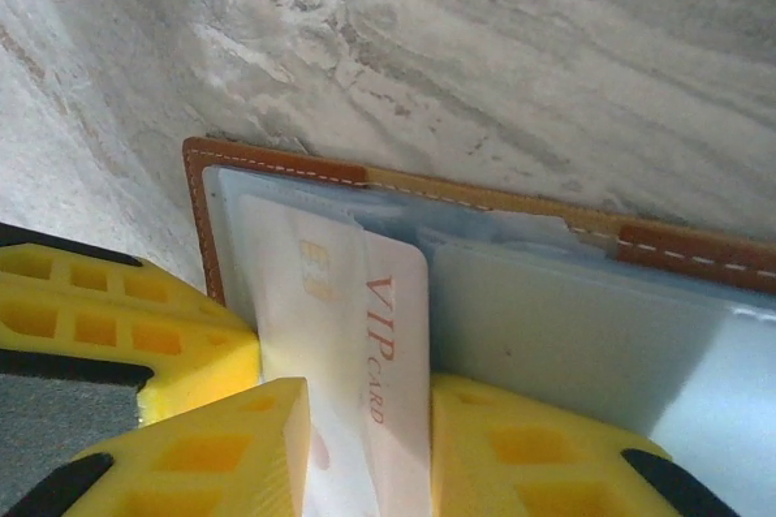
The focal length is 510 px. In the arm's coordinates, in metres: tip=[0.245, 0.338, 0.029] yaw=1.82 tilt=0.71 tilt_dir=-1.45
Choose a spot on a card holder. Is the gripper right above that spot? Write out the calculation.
Card holder: pixel (281, 159)
Spot straight below the gripper: (369, 395)
Gap right in the picture ≈ -0.031 m
Gap up in the picture ≈ 0.038 m
Picture right, in the arm's axes = (cos(yaw), sin(yaw)) = (cos(1.82), sin(1.82)) = (-0.247, 0.969)
Picture up, in the arm's axes = (-sin(yaw), cos(yaw)) = (-0.969, -0.247)
Move = gap right · picture right + gap up · picture up = -0.031 · (-0.247, 0.969) + 0.038 · (-0.969, -0.247) = (-0.029, -0.039) m
New position = tip + move = (0.245, 0.338) + (-0.029, -0.039) = (0.216, 0.299) m
Length of the move = √((-0.029)² + (-0.039)²) = 0.049 m
Lined up (within 0.02 m)? 0.049 ≥ 0.02, so no
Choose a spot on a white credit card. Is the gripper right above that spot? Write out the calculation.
White credit card: pixel (392, 283)
Spot straight below the gripper: (369, 395)
Gap right in the picture ≈ 0.005 m
Gap up in the picture ≈ 0.024 m
Picture right, in the arm's axes = (cos(yaw), sin(yaw)) = (cos(1.82), sin(1.82)) = (-0.247, 0.969)
Picture up, in the arm's axes = (-sin(yaw), cos(yaw)) = (-0.969, -0.247)
Move = gap right · picture right + gap up · picture up = 0.005 · (-0.247, 0.969) + 0.024 · (-0.969, -0.247) = (-0.024, -0.001) m
New position = tip + move = (0.245, 0.338) + (-0.024, -0.001) = (0.221, 0.337) m
Length of the move = √((-0.024)² + (-0.001)²) = 0.024 m
Lined up (within 0.02 m)? 0.024 ≥ 0.02, so no
